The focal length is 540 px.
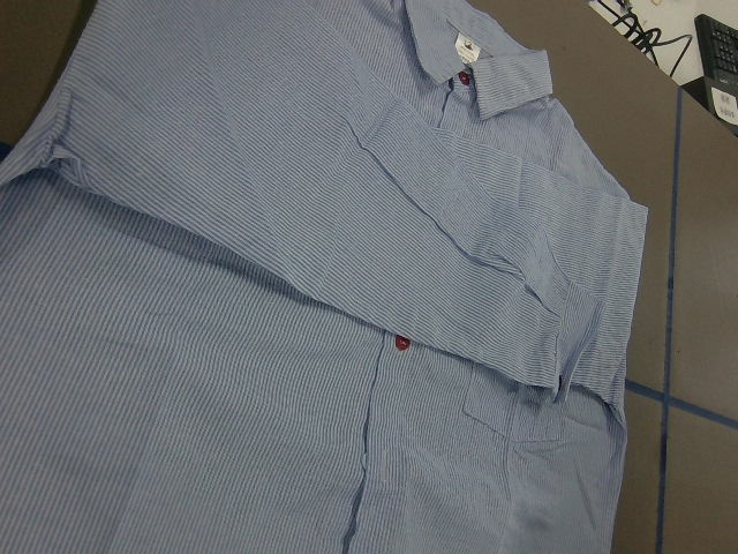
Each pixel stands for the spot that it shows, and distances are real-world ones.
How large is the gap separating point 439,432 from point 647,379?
28.3 centimetres

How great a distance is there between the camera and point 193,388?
31.0 cm

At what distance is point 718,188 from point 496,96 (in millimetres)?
423

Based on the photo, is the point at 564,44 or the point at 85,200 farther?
the point at 564,44

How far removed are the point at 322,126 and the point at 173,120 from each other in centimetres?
10.4

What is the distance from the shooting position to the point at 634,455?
528 mm

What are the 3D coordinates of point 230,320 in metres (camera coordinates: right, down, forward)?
(-0.085, 0.025, 0.328)

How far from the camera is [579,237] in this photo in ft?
1.721

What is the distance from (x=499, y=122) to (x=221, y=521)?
1.284 ft

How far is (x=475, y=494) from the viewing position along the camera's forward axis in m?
0.410

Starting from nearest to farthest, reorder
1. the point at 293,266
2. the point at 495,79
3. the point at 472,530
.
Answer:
the point at 293,266 → the point at 472,530 → the point at 495,79

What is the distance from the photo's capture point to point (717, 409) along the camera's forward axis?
62.8 cm

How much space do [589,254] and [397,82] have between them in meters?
0.256

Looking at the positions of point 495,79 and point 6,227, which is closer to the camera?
point 6,227

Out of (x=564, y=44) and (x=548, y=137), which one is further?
(x=564, y=44)

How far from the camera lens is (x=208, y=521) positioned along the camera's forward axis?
12.01 inches

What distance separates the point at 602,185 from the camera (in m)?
0.563

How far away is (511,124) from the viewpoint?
1.631 ft

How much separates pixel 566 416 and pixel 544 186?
0.695ft

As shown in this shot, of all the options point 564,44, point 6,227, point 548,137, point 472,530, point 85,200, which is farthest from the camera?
point 564,44

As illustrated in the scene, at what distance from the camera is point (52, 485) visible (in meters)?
0.268

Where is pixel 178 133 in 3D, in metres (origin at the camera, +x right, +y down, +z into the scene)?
(-0.117, -0.089, 0.327)

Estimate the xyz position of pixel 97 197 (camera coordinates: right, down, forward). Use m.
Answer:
(-0.152, -0.046, 0.299)
